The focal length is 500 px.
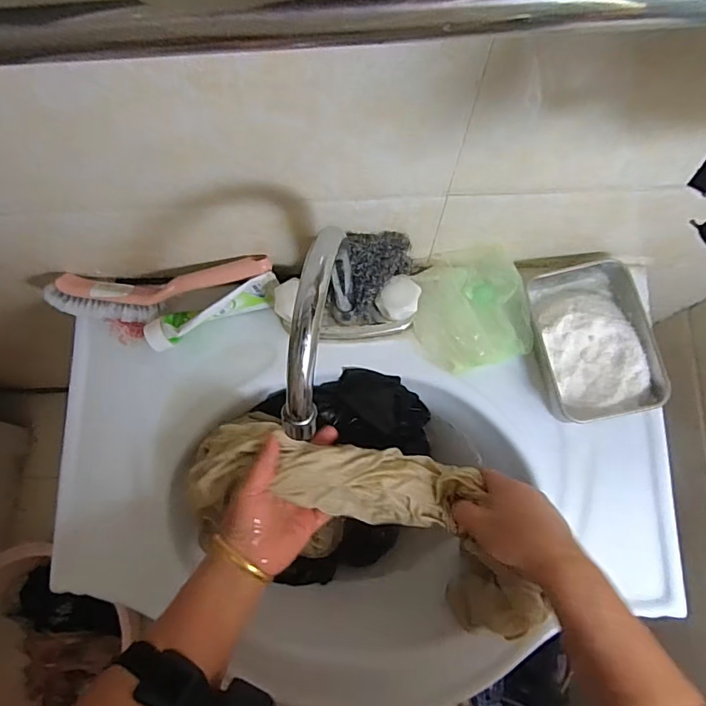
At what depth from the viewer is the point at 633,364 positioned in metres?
0.488

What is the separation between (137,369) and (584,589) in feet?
1.503

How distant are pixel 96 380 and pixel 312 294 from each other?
0.345 meters

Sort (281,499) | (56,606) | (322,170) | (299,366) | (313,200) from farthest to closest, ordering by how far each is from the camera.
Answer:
1. (56,606)
2. (281,499)
3. (313,200)
4. (322,170)
5. (299,366)

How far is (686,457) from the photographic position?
2.266 ft

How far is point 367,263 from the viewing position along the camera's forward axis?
0.467 metres

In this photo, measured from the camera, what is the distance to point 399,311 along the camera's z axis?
1.598 feet

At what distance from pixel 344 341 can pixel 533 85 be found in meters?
0.295

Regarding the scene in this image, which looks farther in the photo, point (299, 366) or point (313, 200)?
point (313, 200)

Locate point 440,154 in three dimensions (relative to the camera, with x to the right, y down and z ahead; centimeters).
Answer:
(5.9, -13.4, 35.6)

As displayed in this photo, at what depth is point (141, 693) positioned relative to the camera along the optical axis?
1.014 feet

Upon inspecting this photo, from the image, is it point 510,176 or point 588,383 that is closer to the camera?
point 510,176

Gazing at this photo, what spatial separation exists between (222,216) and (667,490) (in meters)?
0.480

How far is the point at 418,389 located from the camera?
583mm

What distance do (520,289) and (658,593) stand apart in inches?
12.08

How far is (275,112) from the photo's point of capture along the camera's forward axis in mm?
304

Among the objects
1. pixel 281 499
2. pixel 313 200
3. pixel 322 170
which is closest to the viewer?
pixel 322 170

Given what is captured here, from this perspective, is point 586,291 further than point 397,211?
Yes

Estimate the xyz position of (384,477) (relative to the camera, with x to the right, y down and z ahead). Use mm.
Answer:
(29, 115, 458)

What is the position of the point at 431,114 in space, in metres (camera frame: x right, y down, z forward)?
(0.046, -0.142, 0.314)

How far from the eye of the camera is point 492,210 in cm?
43.8

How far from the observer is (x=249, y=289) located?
512 millimetres

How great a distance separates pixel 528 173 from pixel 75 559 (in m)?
0.532
